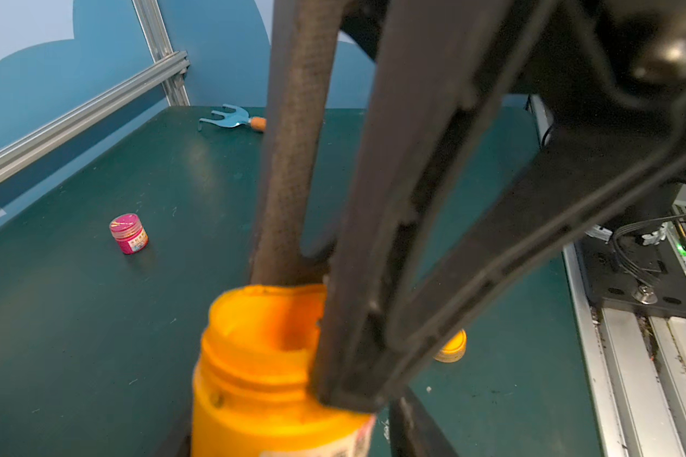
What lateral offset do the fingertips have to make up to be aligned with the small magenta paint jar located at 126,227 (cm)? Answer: 19.6 left
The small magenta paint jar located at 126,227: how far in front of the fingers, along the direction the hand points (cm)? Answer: 29.1
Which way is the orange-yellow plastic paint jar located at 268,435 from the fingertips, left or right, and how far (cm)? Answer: 0.5 left
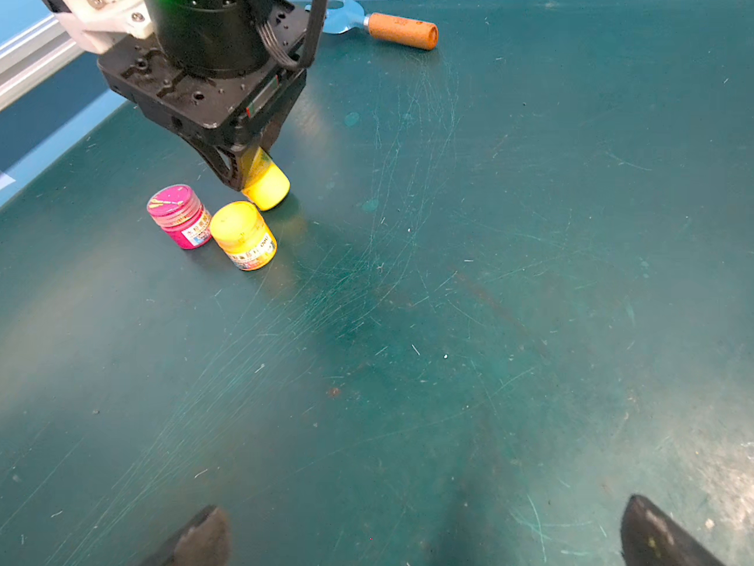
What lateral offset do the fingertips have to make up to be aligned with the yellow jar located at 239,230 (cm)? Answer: 11.6 left
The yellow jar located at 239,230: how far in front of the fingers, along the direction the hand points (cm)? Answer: 17.7
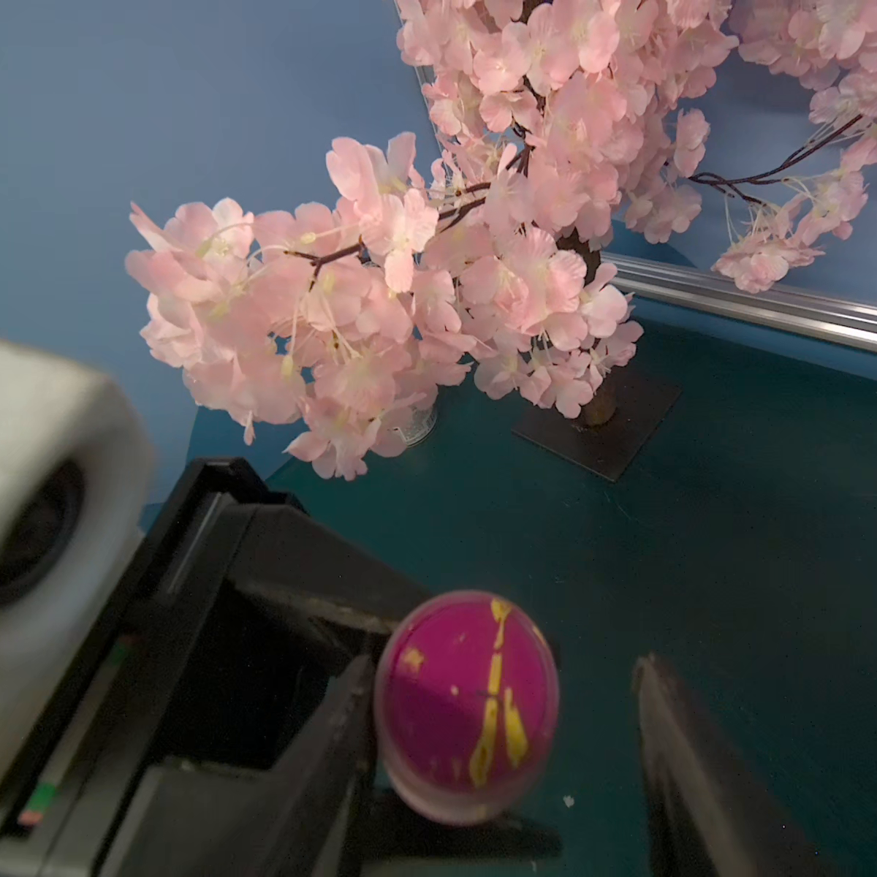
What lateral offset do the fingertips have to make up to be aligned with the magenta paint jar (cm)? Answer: 0.6 left
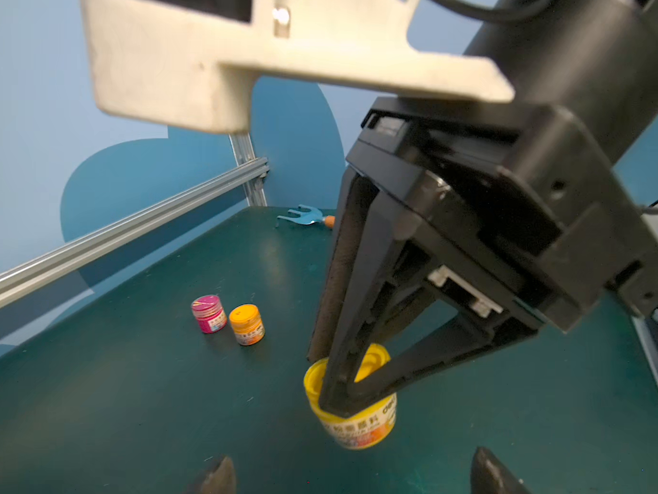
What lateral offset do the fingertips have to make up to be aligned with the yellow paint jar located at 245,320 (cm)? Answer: 11.3 left
